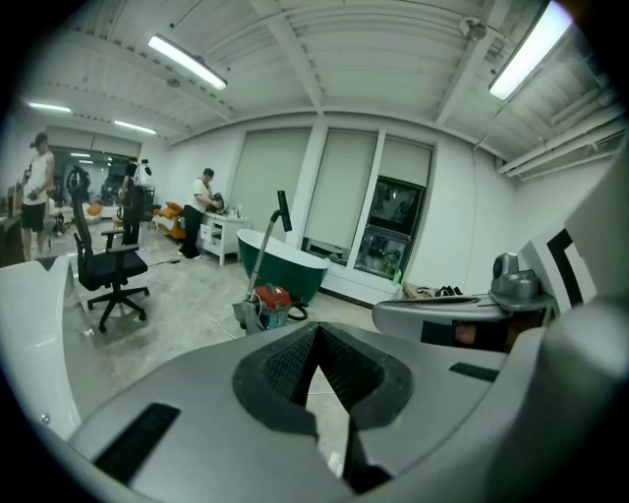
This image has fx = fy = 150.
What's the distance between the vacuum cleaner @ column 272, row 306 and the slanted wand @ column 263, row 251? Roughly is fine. 0.4 metres
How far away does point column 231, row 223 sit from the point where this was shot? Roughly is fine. 2.1 metres
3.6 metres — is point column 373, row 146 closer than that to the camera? yes
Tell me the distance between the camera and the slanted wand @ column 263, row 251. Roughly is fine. 0.9 metres
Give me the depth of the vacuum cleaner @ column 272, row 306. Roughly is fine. 1.0 metres
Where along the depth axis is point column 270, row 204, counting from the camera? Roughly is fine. 2.4 metres
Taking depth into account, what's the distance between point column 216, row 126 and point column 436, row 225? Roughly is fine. 4.5 metres
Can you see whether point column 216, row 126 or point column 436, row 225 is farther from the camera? point column 216, row 126
